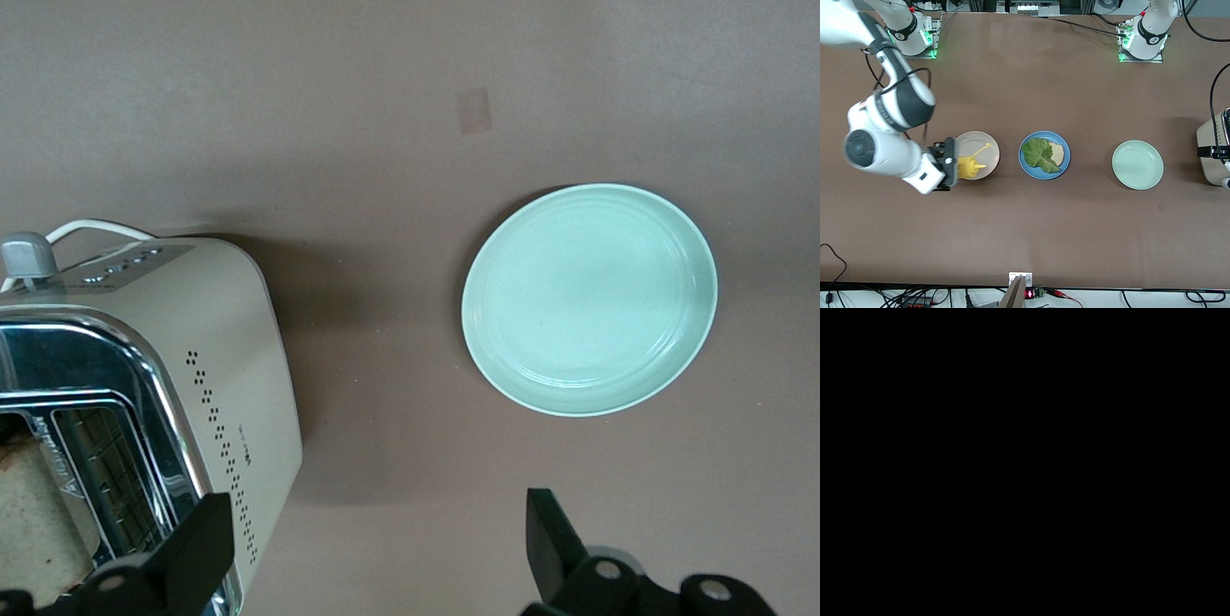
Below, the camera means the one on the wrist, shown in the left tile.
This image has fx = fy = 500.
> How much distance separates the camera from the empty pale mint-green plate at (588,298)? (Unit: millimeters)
408 millimeters.
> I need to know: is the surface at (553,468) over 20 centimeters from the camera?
Yes.
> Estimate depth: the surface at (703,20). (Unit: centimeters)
33.5 centimeters.
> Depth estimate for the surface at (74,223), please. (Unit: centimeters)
41.1 centimeters.
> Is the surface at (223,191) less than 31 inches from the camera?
Yes.
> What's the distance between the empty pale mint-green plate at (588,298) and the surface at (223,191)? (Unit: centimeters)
31.0 centimeters.
